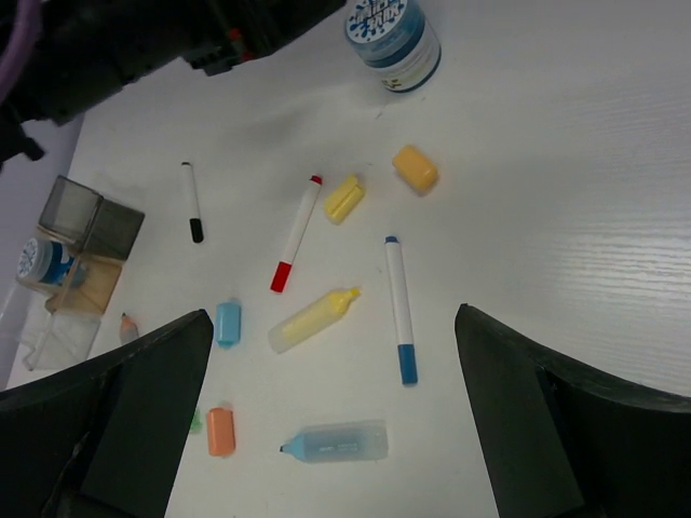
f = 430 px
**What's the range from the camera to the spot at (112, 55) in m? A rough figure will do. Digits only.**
0.24

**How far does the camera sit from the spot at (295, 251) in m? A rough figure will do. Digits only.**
0.43

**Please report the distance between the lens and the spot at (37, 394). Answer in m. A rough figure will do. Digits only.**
0.08

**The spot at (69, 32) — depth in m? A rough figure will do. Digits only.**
0.23

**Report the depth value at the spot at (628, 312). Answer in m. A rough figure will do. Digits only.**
0.27

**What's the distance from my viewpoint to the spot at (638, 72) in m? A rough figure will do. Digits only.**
0.30

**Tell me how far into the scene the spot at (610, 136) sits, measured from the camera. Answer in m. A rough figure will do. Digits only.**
0.30

